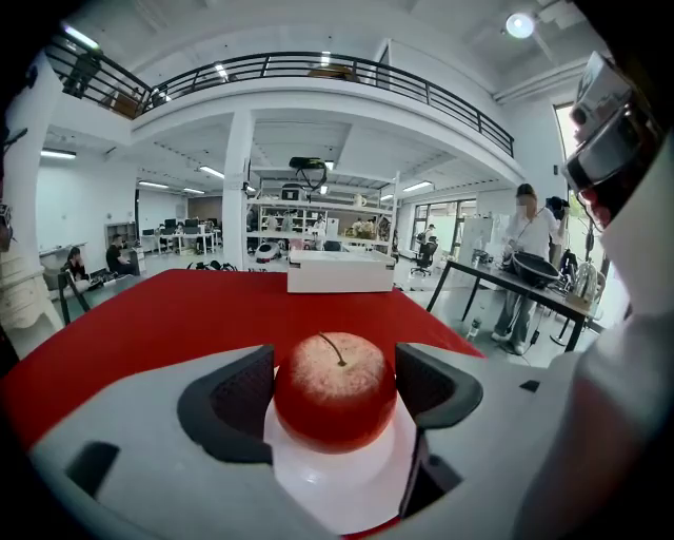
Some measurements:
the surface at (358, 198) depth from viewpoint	2042 millimeters
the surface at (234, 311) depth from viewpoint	248 millimeters
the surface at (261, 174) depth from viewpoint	1995 millimeters
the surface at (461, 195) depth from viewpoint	4109 millimeters
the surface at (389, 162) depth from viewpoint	3369 millimeters
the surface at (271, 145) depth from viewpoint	2781 millimeters
